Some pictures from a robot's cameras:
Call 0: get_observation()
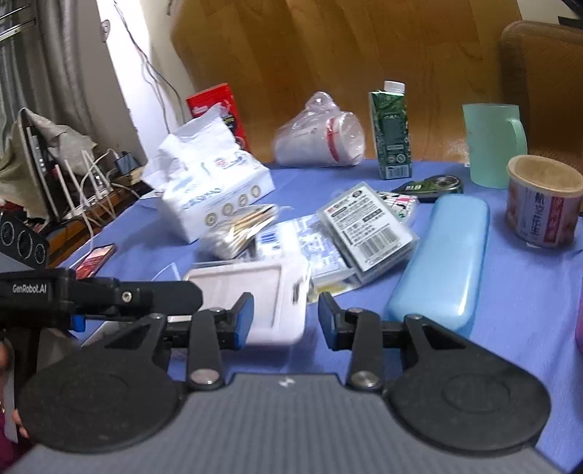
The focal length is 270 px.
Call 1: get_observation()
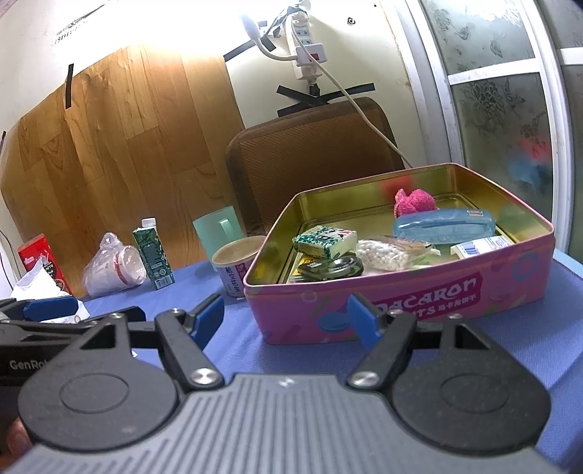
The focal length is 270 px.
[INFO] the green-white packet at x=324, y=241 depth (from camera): 34.2 cm.
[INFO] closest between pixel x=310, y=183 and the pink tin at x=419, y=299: The pink tin at x=419, y=299.
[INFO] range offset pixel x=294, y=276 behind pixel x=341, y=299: 13.3 cm.
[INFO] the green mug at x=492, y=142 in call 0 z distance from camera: 23.1 cm.
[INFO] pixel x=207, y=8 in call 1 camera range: 44.1 cm.
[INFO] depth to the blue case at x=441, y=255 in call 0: 14.5 cm.
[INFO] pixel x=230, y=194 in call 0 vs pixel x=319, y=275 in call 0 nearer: Pixel x=319, y=275 in call 0.
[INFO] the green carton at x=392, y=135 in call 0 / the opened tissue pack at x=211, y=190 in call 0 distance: 24.2 cm.
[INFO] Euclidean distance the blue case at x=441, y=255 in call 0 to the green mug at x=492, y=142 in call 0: 20.5 cm.
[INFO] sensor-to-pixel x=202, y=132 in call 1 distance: 53.5 cm.
